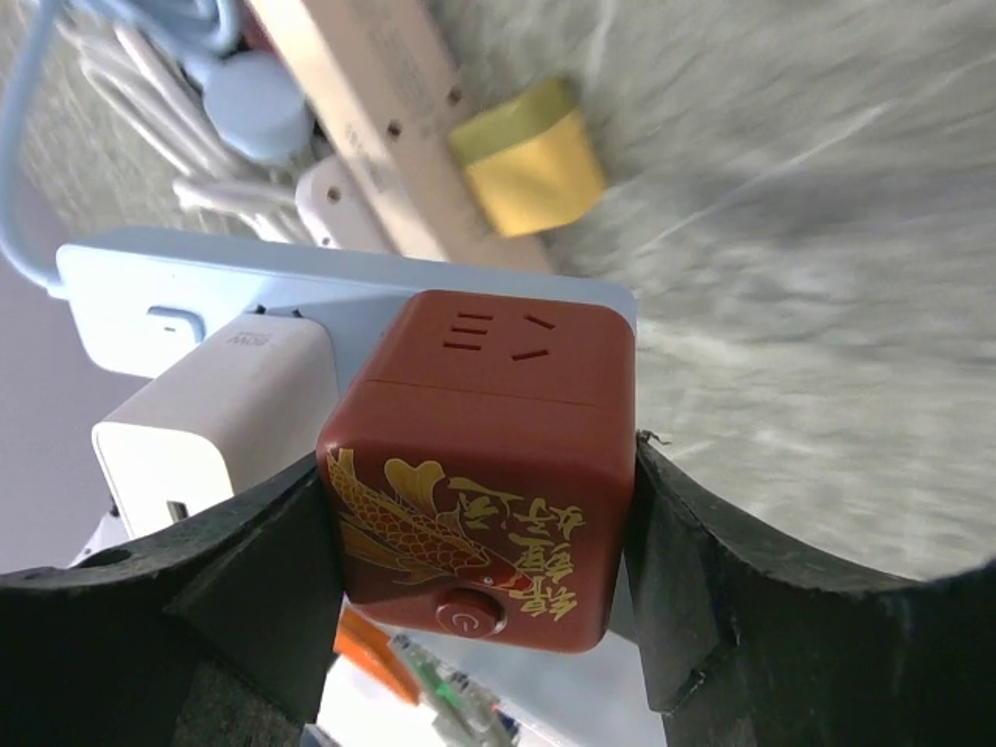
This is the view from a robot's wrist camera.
Q: What's the grasp width for the yellow plug at <523, 154> (centimeters)? Leave out the unit.
A: 4.6
Q: Need the closer of the yellow plug at <523, 154> and the white adapter at <243, 405> to the camera.
A: white adapter
